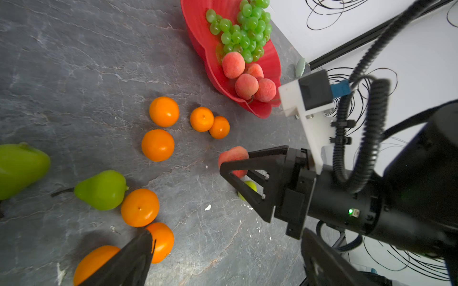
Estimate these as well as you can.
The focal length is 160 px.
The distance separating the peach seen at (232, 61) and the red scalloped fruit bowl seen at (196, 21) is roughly 8 centimetres.
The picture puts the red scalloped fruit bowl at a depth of 26 centimetres.
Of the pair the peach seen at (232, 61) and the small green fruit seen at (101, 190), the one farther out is the peach.
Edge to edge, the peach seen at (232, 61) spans 4 centimetres.
